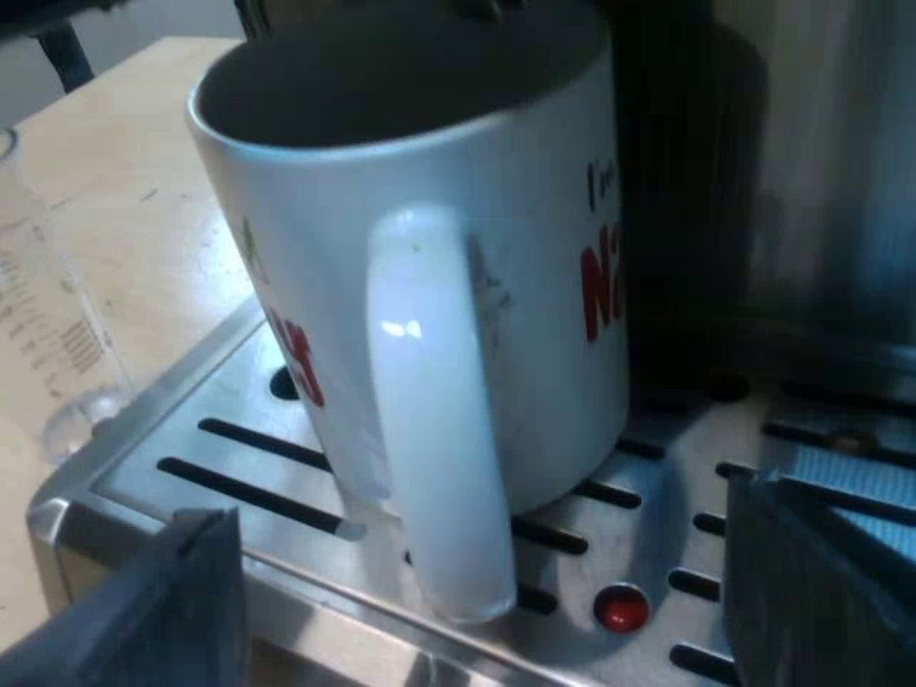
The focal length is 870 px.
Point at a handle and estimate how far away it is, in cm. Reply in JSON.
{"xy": [424, 349], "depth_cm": 12.3}
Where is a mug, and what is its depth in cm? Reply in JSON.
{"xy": [408, 156], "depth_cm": 13.5}
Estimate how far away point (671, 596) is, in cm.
17.8
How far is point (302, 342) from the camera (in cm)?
17.2
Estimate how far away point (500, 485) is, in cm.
13.7
